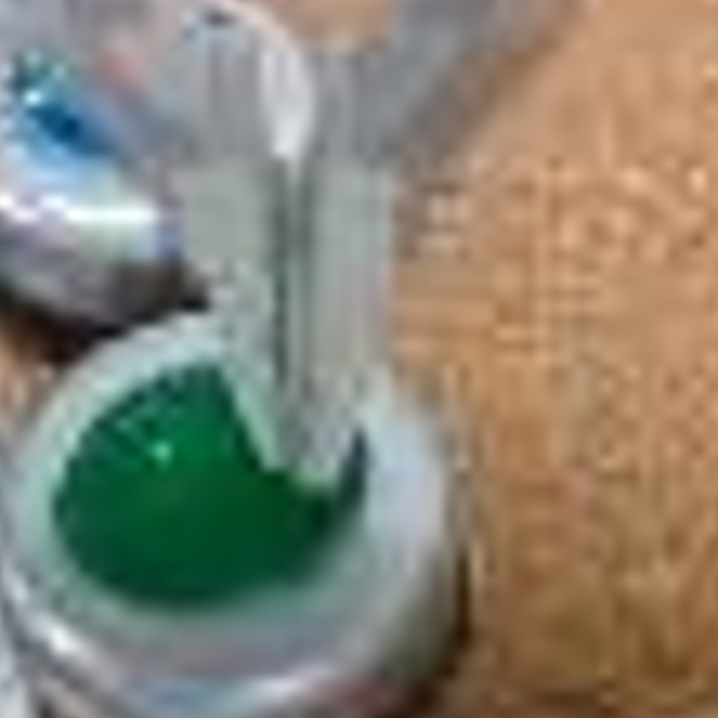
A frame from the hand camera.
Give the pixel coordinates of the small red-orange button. I don't see any small red-orange button in this image.
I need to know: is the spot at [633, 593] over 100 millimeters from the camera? Yes
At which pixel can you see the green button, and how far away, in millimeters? [215, 515], 179 millimeters
